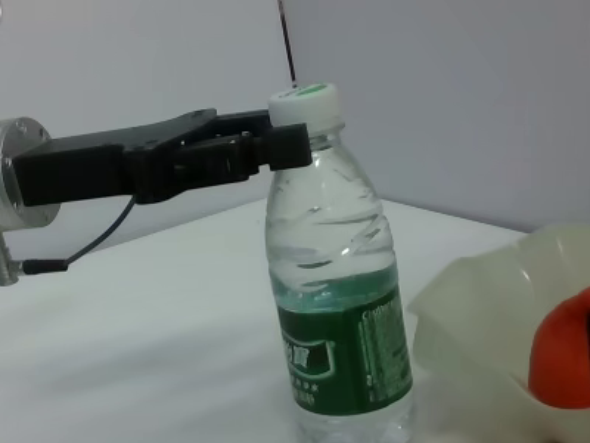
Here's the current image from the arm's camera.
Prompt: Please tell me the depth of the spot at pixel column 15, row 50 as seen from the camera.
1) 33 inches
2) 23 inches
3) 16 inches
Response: 1)

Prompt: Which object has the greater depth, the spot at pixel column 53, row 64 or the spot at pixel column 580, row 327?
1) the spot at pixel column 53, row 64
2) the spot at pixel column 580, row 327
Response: 1)

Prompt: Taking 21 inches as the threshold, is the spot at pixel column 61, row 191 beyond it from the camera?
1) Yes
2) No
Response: 2)

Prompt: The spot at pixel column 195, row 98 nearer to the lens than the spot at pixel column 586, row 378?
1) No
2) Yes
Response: 1)

